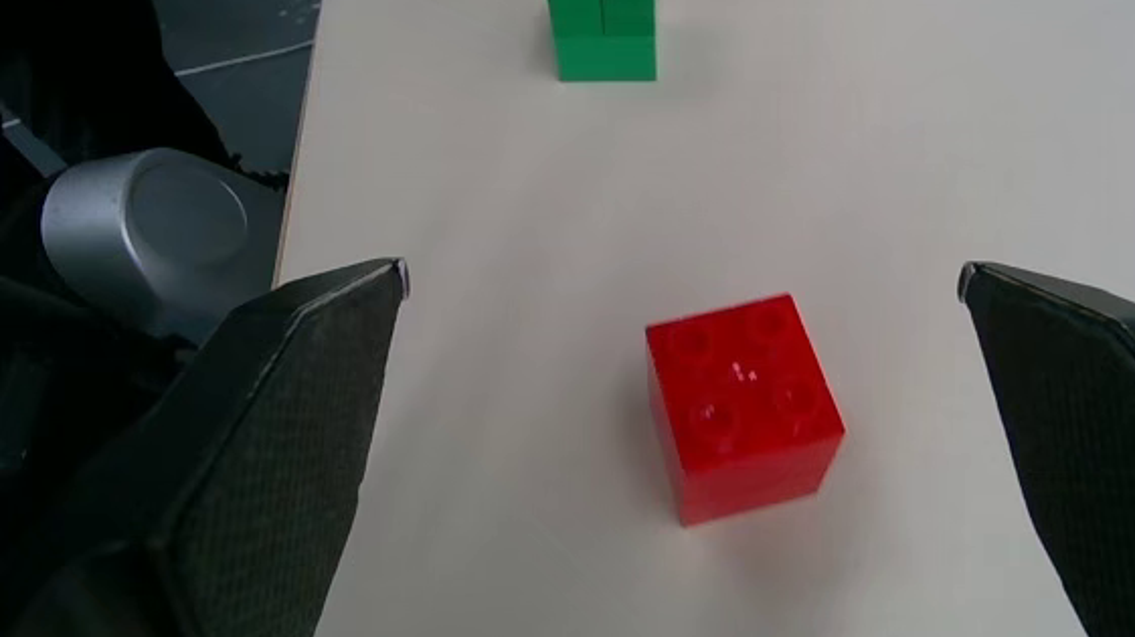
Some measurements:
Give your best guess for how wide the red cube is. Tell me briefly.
1.3 inches wide.
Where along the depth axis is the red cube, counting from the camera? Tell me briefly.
5.8 inches.
